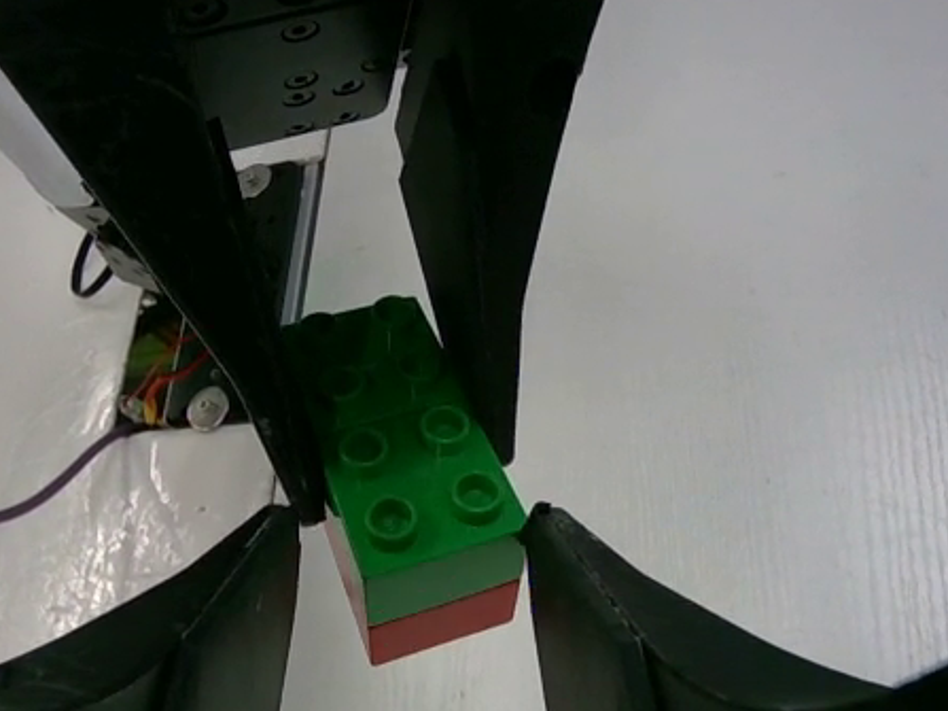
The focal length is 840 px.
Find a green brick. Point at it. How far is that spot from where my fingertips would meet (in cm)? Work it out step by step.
Where the fingertips would meet: at (410, 523), depth ~ 14.9 cm
Green brick: at (429, 510), depth ~ 15.0 cm
Ahead = object depth - fingertip depth = 15.0 - 14.9 = 0.1 cm
Right of the fingertips ~ 0.3 cm
Down from the fingertips ~ -0.2 cm
Total distance = sqrt(ahead**2 + right**2 + down**2) = sqrt(0.1**2 + 0.3**2 + (-0.2)**2) = 0.4 cm
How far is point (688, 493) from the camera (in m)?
0.402
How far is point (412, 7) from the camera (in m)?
0.138
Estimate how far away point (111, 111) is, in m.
0.103
